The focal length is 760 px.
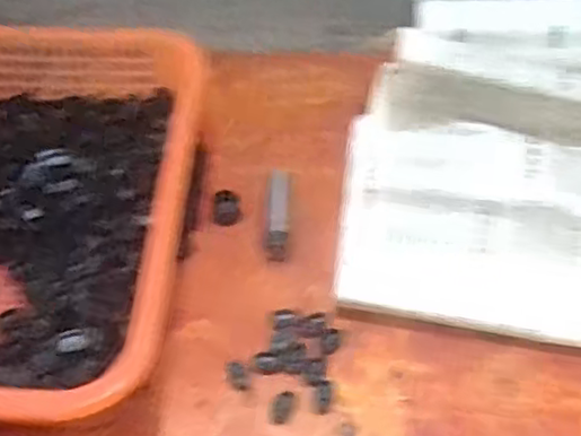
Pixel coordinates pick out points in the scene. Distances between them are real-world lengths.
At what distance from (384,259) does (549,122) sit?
0.538ft

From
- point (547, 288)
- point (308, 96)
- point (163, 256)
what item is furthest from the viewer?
point (308, 96)

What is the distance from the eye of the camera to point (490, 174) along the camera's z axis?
22.35 inches

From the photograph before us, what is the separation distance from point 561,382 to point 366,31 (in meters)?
0.349

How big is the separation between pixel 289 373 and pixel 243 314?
0.059 metres

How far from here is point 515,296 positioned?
0.542 metres

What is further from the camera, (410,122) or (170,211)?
(410,122)

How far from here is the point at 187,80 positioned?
1.824ft

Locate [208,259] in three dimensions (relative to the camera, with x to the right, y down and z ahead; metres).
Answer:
(-0.064, 0.032, 0.588)

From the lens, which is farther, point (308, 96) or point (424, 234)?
point (308, 96)

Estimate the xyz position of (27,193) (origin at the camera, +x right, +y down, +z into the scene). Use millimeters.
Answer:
(-207, -19, 599)

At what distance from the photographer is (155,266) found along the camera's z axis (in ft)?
1.570

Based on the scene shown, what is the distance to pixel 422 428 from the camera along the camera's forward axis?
0.496m

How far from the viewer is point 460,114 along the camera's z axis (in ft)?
1.903

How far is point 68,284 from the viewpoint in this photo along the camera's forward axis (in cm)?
56.2

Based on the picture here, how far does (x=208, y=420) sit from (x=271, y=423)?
41mm

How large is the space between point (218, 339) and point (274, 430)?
80 millimetres

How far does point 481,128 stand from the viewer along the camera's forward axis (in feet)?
1.897

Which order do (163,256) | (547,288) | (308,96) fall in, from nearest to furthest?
(163,256) → (547,288) → (308,96)

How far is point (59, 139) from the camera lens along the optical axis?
62.3 centimetres

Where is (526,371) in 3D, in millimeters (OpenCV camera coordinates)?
(159, 103, 516)

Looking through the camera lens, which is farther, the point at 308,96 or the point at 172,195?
the point at 308,96

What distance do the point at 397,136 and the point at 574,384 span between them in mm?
214
